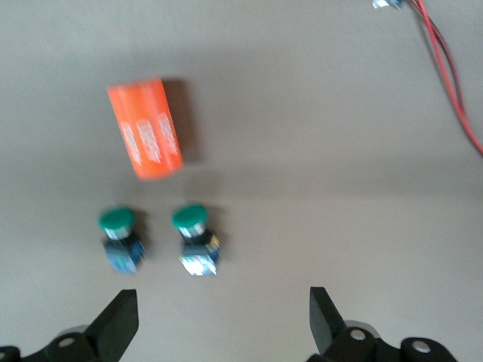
You're trying to reach the orange cylinder at (139, 102). Move left or right? Left.
How much does the wrist need to advance for the fingertips to be even with the orange cylinder at (139, 102) (meters)? Roughly 0.087 meters.
